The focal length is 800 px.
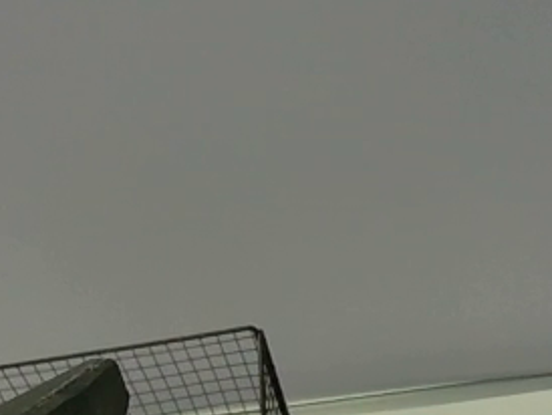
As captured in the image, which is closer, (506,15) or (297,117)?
(506,15)

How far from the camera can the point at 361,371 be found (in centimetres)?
82.3

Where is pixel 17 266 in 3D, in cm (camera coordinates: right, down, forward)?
(-24.6, 5.8, 78.4)

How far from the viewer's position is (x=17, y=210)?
751 mm

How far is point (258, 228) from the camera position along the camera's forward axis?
74.2 cm

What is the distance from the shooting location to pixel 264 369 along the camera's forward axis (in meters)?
0.61

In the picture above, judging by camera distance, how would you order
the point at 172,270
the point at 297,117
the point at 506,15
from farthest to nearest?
the point at 172,270
the point at 297,117
the point at 506,15

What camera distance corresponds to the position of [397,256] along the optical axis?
747mm

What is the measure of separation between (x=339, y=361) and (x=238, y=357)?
0.10 meters

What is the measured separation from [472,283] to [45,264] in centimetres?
41.1

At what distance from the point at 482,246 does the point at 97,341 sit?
0.40 meters

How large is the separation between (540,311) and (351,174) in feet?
0.80

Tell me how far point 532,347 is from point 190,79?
0.43 metres

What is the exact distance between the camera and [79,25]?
65.7 centimetres

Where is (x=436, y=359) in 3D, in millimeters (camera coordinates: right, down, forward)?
(167, 158, 809)

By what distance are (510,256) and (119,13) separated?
407 mm

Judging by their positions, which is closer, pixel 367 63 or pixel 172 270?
pixel 367 63

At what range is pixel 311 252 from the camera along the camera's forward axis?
0.75 meters

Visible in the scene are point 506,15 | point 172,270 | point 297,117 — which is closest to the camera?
point 506,15

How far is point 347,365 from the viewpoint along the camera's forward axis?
82.0 cm

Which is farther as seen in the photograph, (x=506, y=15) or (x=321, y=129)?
(x=321, y=129)

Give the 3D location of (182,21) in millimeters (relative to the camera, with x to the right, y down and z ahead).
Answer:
(-72, -146, 649)

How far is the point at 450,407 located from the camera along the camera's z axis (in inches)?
30.76
